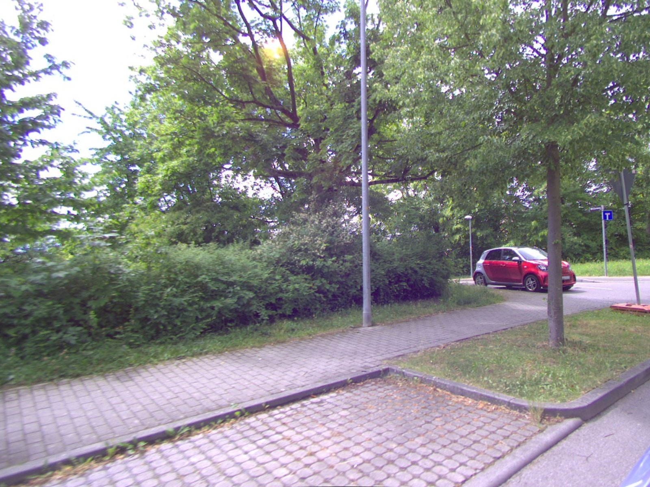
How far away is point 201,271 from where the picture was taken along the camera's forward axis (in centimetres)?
638

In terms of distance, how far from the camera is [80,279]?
6.00 m

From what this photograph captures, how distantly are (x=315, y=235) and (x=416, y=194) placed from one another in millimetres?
2702

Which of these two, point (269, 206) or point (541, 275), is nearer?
point (541, 275)

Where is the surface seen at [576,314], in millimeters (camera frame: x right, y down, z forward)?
(4905, 1338, 7641)

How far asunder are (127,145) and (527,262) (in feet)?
62.1

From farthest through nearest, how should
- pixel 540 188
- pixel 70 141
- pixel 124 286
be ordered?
pixel 540 188, pixel 70 141, pixel 124 286

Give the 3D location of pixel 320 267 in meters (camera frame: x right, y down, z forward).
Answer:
(-0.08, 0.45, 7.91)

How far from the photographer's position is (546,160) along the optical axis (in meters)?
5.46

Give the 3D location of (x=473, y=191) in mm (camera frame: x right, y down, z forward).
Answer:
(2505, -838, 6670)

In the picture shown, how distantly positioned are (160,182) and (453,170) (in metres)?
12.3

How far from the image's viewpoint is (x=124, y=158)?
2075 cm

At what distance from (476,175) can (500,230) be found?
23580 millimetres

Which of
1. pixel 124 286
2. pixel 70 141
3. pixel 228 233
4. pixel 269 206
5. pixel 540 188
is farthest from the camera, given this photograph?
pixel 540 188

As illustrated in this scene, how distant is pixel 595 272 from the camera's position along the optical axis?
18.6 metres

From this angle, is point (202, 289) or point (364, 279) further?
point (364, 279)

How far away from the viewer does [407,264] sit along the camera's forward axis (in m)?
9.07

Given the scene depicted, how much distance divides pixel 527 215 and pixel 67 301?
27877 mm

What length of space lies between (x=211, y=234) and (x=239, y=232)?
1473 millimetres

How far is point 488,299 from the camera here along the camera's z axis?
31.2ft

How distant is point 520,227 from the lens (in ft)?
86.5

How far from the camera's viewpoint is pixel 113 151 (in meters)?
21.2

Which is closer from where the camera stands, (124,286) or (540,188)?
(124,286)
